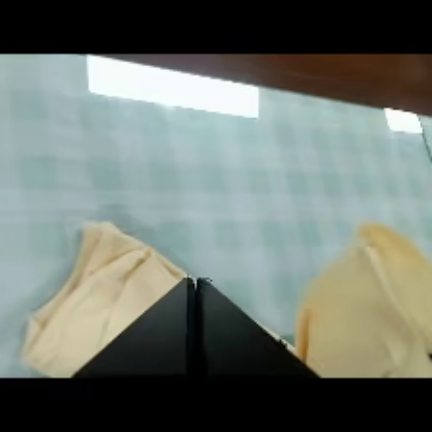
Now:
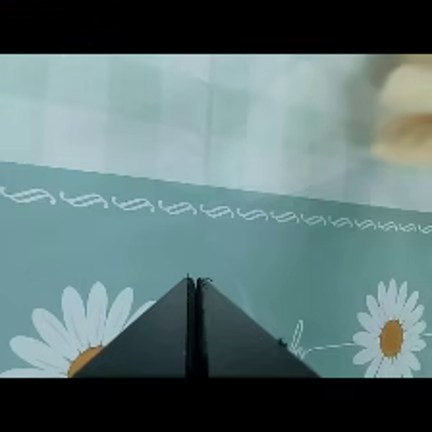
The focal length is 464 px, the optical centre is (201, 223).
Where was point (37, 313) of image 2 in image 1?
out of view
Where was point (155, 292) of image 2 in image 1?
out of view
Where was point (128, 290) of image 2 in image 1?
out of view
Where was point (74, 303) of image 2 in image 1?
out of view
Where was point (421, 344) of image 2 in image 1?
out of view
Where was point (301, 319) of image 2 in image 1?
out of view
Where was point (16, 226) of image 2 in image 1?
out of view
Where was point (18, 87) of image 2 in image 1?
out of view
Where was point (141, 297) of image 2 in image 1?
out of view
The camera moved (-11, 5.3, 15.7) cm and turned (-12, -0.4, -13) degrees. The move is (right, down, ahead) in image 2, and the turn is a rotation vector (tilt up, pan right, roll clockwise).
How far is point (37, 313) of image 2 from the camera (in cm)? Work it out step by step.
In image 1: out of view, so can't triangulate
Estimated depth ≈ 27.8 cm
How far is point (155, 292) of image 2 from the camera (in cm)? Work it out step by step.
In image 1: out of view, so can't triangulate
Estimated depth ≈ 32.2 cm
